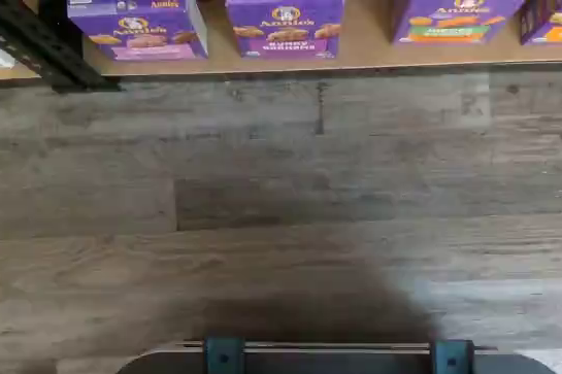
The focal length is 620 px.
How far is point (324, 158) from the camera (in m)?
0.989
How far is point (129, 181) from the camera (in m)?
0.997
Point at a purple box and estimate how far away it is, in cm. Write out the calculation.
Position in the image: (132, 30)
Endpoints: (81, 30), (205, 30)
Size in pixels = 205 - 81 = 124 px
Physical size ≈ 16.5 cm
Distance = focal length * physical size / size in pixels = 620 * 16.5 / 124 = 82.5 cm
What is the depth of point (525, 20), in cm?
89.9
